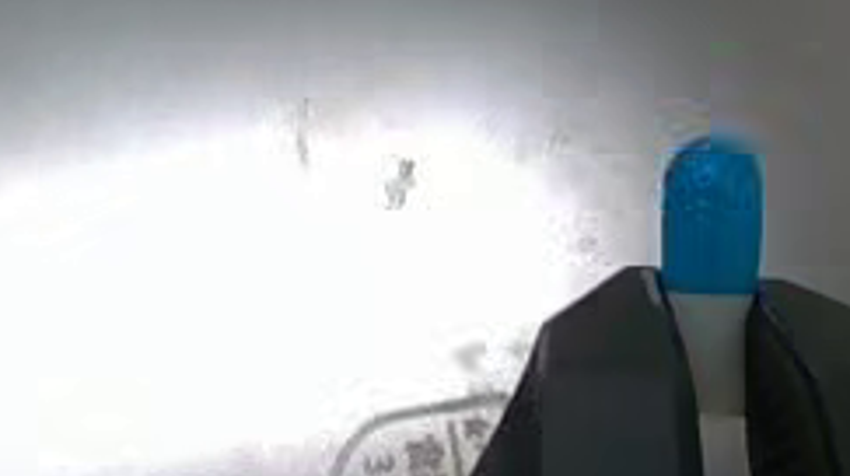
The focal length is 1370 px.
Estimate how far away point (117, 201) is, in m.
0.17
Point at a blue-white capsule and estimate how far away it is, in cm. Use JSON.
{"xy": [704, 215], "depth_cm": 9.3}
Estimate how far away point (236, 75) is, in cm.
17.6
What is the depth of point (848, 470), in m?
0.07
